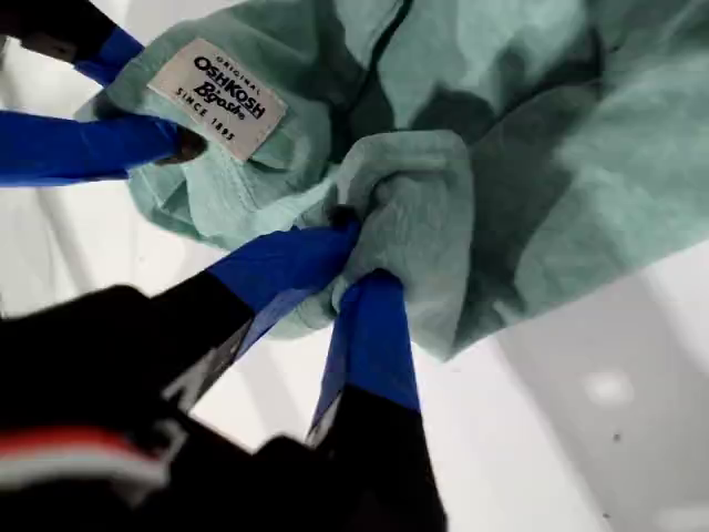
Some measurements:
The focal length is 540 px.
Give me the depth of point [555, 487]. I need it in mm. Somewhere near 182 millimetres.
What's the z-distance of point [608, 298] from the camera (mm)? It's roughly 155 millimetres from the lens.
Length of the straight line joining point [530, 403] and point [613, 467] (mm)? Looks like 29 millimetres.
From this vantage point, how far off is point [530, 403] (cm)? Somewhere near 17.9 centimetres.
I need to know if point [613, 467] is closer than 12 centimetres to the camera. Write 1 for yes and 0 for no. 0
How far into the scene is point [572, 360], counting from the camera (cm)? Point [572, 360] sits about 16.7 centimetres away.
